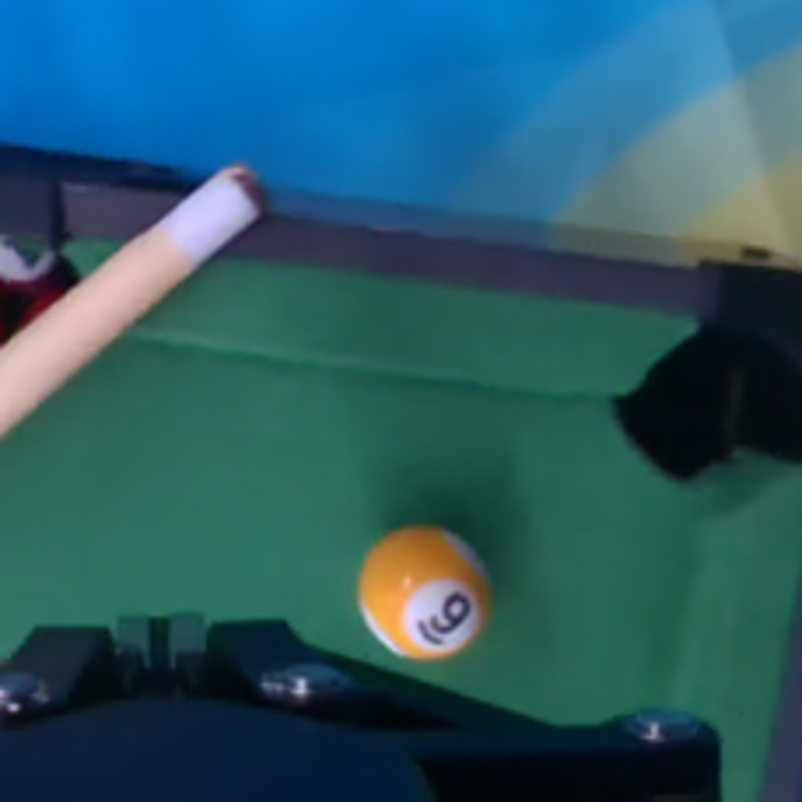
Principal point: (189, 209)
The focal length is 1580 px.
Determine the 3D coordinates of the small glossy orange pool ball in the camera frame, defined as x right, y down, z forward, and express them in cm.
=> 4.5, 7.1, 30.4
